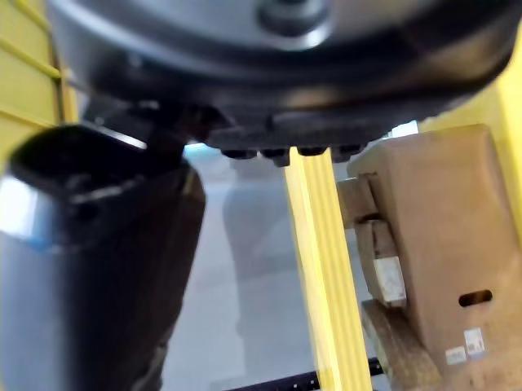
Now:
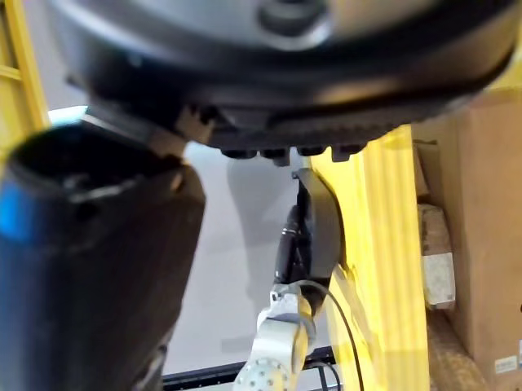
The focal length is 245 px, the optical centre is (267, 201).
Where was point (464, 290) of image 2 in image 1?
[410, 287]
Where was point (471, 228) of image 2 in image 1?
[407, 234]
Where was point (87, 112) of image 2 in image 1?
on the gripper
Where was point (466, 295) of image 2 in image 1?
[411, 292]
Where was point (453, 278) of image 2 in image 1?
[400, 277]
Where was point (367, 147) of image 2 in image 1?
[303, 158]
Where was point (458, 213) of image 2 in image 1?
[396, 223]
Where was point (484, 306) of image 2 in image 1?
[429, 302]
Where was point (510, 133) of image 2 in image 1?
[425, 165]
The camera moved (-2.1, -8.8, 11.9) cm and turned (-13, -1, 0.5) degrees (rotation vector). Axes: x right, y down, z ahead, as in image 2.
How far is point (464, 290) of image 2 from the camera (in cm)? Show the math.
In image 1: (410, 287)
Lens distortion: small
Without the rotation = (410, 287) rotated by (13, 1, -0.5) degrees = (409, 228)
Shift in y = 228 - 290 = -62 px
Pixels from centre = 228 - 201 = 27 px
Depth = (focal length × move down - pixels from centre × move ahead) / shift = (245 × (-8.8) - 27 × 11.9) / (-62) = (-2156 - 321.3) / (-62) = -2477.3 / (-62) = 40.0 cm
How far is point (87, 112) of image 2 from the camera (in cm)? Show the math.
In image 1: it moves with the camera, so can't triangulate
Depth by eye ≈ 5.2 cm
